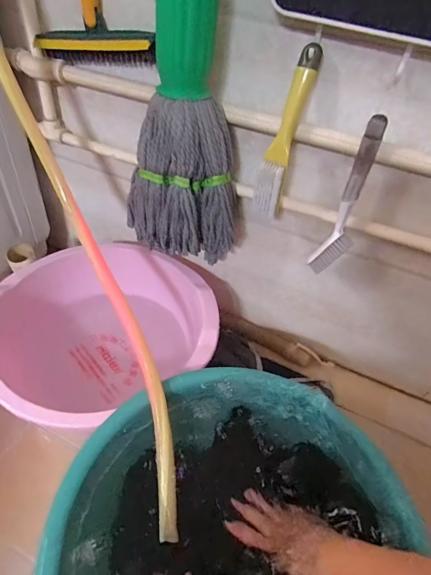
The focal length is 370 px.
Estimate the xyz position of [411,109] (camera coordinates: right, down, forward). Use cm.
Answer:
(24.6, -22.5, 46.1)

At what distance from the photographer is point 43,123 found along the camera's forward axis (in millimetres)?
667

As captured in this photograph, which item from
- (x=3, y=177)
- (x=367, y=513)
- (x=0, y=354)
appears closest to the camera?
(x=367, y=513)

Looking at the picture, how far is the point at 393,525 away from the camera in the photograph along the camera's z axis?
44.9 centimetres

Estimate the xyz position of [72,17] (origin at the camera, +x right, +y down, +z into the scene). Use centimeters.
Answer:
(-23.0, -43.4, 57.4)

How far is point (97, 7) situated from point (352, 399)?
2.712ft

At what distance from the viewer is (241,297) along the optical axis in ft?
2.65

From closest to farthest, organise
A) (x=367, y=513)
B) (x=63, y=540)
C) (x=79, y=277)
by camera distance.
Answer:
(x=63, y=540), (x=367, y=513), (x=79, y=277)

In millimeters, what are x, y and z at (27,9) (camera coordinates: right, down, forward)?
(-292, -430, 552)

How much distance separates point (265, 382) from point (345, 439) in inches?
5.12

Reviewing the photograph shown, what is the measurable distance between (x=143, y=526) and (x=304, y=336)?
0.48 metres

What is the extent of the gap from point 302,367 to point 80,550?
0.53m

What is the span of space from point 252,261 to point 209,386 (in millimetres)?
286

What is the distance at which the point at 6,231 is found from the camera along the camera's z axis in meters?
0.71

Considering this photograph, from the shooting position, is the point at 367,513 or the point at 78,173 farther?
the point at 78,173

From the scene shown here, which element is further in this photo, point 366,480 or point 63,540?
point 366,480

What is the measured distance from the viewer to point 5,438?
2.117 ft

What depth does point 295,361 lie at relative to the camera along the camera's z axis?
80.3cm

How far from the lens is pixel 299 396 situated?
54.9 cm

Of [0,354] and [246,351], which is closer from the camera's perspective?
[0,354]

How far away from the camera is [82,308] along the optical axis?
0.75 m

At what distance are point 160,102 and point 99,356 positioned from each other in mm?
497

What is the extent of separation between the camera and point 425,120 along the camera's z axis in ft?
1.52
